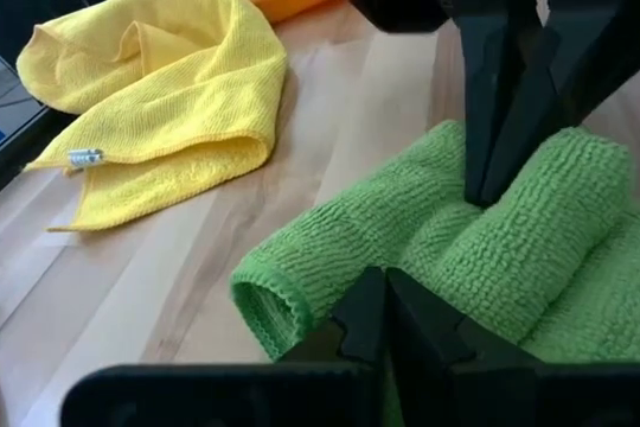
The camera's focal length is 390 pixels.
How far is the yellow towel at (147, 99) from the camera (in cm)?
25.1
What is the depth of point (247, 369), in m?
0.04
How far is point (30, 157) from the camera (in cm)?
30.4
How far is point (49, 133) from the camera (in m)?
0.32
